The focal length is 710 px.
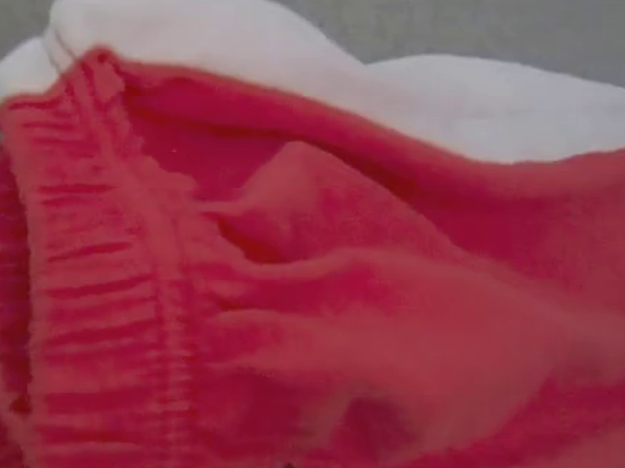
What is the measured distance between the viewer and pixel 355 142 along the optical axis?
0.598ft

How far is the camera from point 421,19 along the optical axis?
24.8cm

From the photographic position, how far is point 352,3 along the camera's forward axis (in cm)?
22.9

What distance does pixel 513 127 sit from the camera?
24.3 cm

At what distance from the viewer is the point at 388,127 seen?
19.6 cm

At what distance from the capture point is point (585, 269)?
257 mm

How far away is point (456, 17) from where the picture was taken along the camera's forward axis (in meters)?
0.261

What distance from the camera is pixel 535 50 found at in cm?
28.9

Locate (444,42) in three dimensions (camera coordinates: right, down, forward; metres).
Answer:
(0.039, -0.059, 0.253)

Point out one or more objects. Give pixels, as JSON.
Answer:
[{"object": "stretchy waist", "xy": [96, 325]}]

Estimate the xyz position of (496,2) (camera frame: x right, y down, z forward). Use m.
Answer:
(0.060, -0.079, 0.282)
